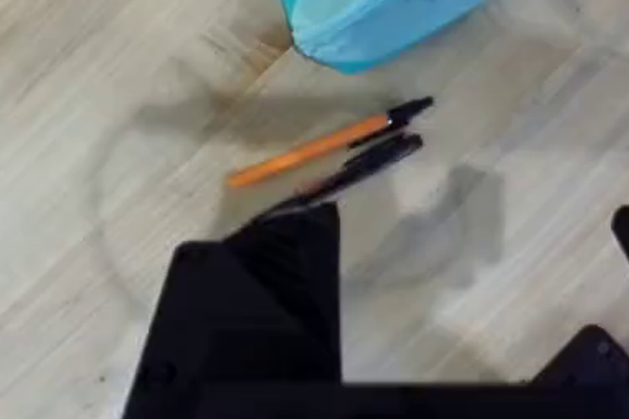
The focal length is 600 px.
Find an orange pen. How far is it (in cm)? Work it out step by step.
Position in the image: (377, 126)
Endpoints: (230, 184), (431, 104)
Size in the image = √((431 - 230)² + (184 - 104)²) = 216 px
True size ≈ 14.5 cm
Distance = focal length · true size / size in the image = 600 · 14.5 / 216 = 40.3 cm
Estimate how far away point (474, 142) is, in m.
0.419
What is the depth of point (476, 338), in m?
0.423
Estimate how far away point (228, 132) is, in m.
0.399
